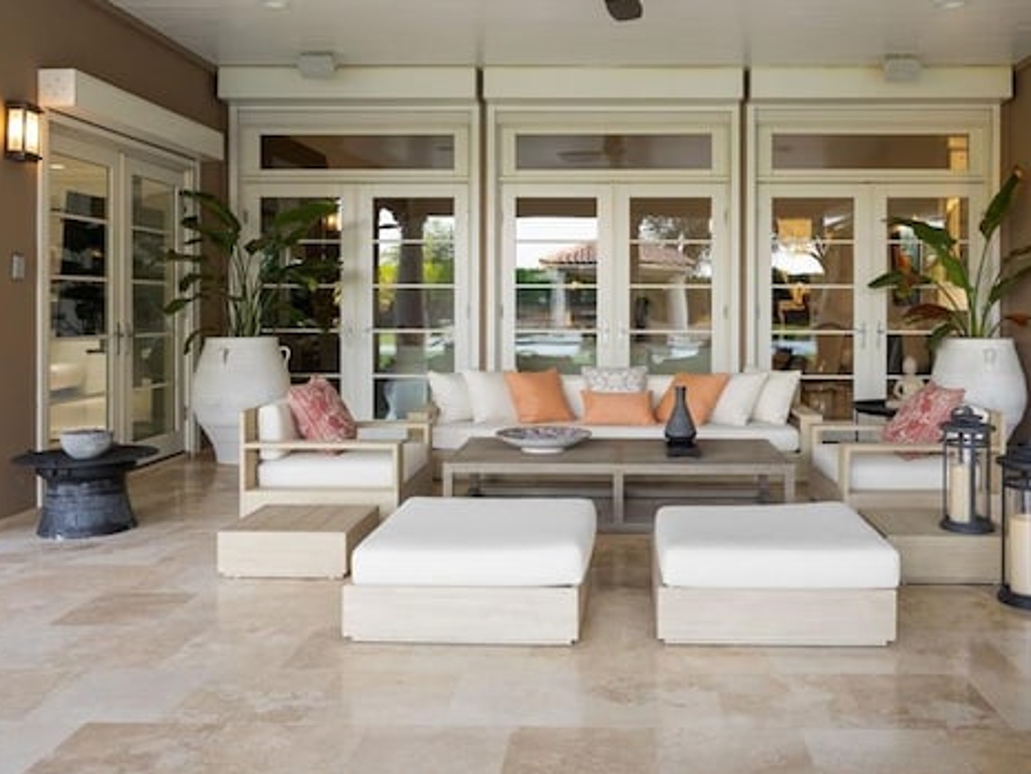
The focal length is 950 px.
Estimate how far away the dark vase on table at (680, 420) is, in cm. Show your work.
Edge pixels: (679, 384), (680, 455)
Real span ≈ 37.4 cm
Apparent span = √((680 - 679)² + (455 - 384)²) = 71 px
Distance from the camera = focal length × real span / apparent span = 950 × 37.4 / 71 = 500.4 cm
